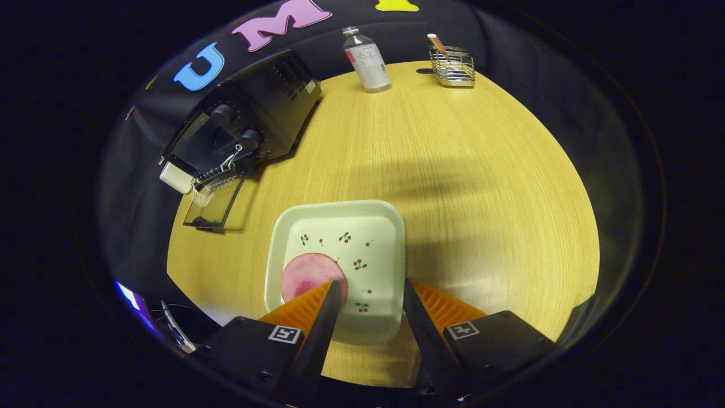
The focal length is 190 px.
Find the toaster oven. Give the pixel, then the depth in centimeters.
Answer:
(250,119), 19.0 centimeters

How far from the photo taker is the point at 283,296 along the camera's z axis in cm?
17.2

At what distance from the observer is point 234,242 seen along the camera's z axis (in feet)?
0.79

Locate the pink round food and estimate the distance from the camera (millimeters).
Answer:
(312,276), 174 millimeters

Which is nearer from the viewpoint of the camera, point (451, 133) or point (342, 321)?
point (342, 321)

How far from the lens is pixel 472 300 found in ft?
0.39

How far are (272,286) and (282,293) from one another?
15mm

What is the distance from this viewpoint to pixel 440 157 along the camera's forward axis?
189 millimetres

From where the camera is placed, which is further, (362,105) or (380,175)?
(362,105)

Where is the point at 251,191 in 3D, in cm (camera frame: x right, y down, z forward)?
(-20.8, -4.0, 28.4)

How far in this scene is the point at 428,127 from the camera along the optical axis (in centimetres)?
21.7

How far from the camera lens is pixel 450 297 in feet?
0.35

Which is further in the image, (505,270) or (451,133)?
(451,133)

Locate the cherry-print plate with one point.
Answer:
(385, 227)

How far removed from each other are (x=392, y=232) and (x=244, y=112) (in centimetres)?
26.0

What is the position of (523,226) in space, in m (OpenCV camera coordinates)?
(0.147, 0.017, 0.129)

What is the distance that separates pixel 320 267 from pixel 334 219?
0.197 ft

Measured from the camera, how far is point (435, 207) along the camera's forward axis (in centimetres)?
16.7

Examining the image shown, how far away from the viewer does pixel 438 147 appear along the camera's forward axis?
197 millimetres

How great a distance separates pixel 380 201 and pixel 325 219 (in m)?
0.07
